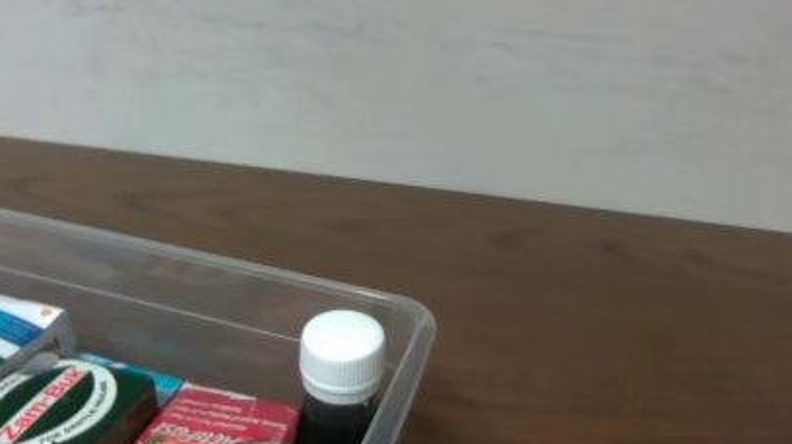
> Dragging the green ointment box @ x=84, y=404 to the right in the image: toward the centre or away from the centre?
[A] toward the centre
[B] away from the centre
A
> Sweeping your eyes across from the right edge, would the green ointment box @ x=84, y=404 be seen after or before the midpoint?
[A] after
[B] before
A
